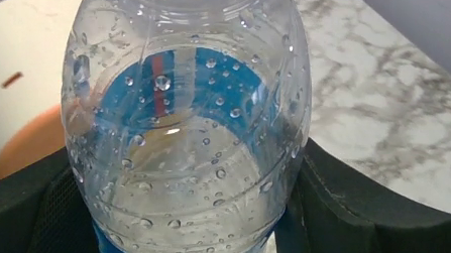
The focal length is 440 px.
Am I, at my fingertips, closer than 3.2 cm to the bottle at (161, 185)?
no

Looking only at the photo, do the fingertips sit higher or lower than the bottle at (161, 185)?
higher

